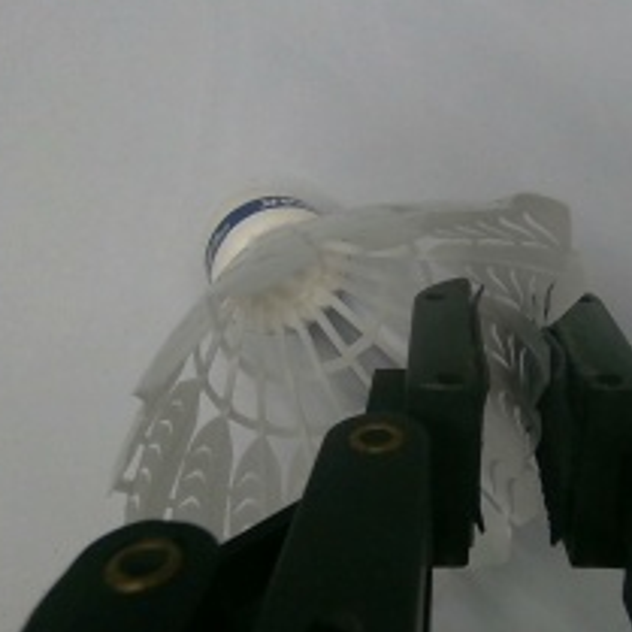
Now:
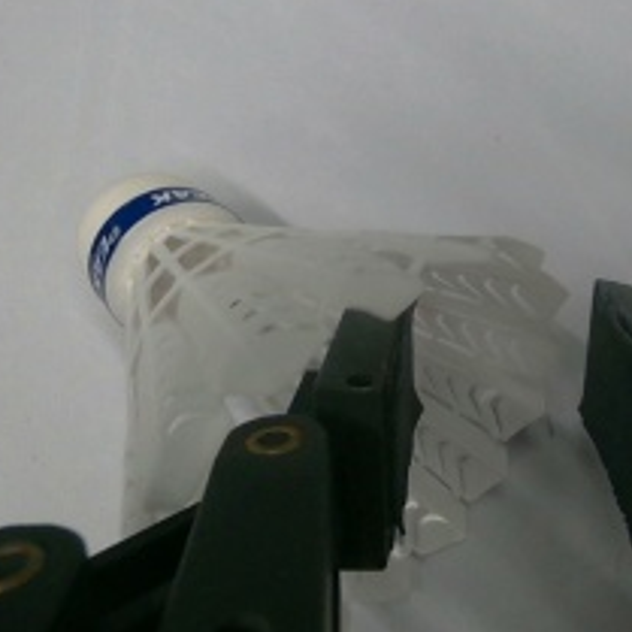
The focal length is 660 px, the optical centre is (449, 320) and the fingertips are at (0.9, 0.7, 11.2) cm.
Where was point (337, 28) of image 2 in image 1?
[438, 66]
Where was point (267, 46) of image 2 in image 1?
[375, 80]
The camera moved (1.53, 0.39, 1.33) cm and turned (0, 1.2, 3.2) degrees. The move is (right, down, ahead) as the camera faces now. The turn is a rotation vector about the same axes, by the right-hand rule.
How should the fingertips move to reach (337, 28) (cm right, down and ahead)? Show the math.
Match in image 1: (438, 66)
Lens distortion: small
With the camera's turn undone = (438, 66) rotated by (0, -1.2, -3.2) degrees = (410, 67)
Parallax in x = 410 - 337 = 73 px
Pixels from centre = 410 - 449 = -39 px
Depth = (focal length * move right - pixels from centre * move ahead) / parallax = (660 * 1.53 - (-39) * 1.33) / 73 = (1009.8 - (-51.87)) / 73 = 1061.67 / 73 = 14.5 cm
Right of the camera = (x - centre x) * depth / focal length = (337 - 449) * 14.5 / 660 = -2.5 cm
Down from the camera = (y - centre y) * depth / focal length = (28 - 320) * 14.5 / 660 = -6.4 cm
Offset = (right, down, depth) - fingertips = (-2.5, -6.4, 14.5) - (0.9, 0.7, 11.2) = (-3.4, -7.1, 3.3) cm
Is that point where the fingertips would close? no
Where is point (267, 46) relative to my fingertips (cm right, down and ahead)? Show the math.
Match in image 1: (375, 80)
Lens distortion: small
With the camera's turn undone = (375, 80) rotated by (0, -1.2, -3.2) degrees = (348, 84)
Parallax in x = 348 - 267 = 81 px
Pixels from centre = 348 - 449 = -101 px
Depth = (focal length * move right - pixels from centre * move ahead) / parallax = (660 * 1.53 - (-101) * 1.33) / 81 = (1009.8 - (-134.33)) / 81 = 1144.13 / 81 = 14.1 cm
Right of the camera = (x - centre x) * depth / focal length = (267 - 449) * 14.1 / 660 = -3.9 cm
Down from the camera = (y - centre y) * depth / focal length = (46 - 320) * 14.1 / 660 = -5.9 cm
Offset = (right, down, depth) - fingertips = (-3.9, -5.9, 14.1) - (0.9, 0.7, 11.2) = (-4.8, -6.6, 2.9) cm
Is that point where the fingertips would close? no
